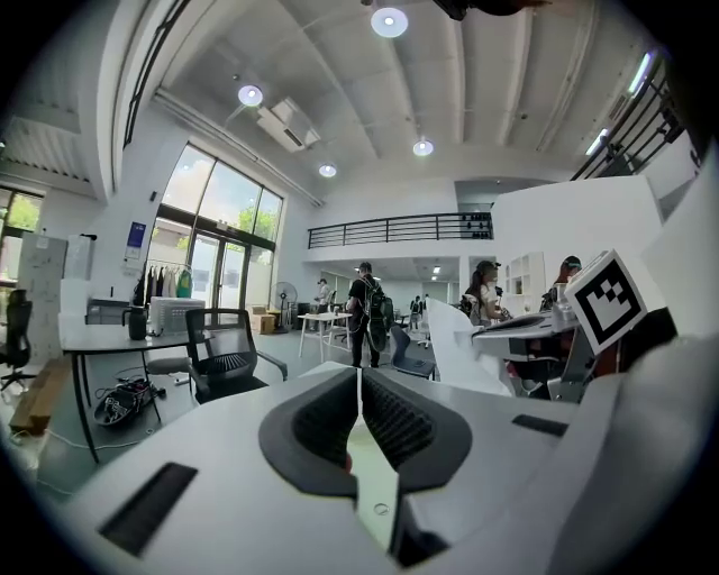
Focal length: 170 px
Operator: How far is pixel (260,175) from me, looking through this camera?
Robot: Roughly 4.51 m.
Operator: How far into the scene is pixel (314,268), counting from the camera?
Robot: Roughly 7.10 m.
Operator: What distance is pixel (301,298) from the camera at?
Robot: Roughly 6.39 m.
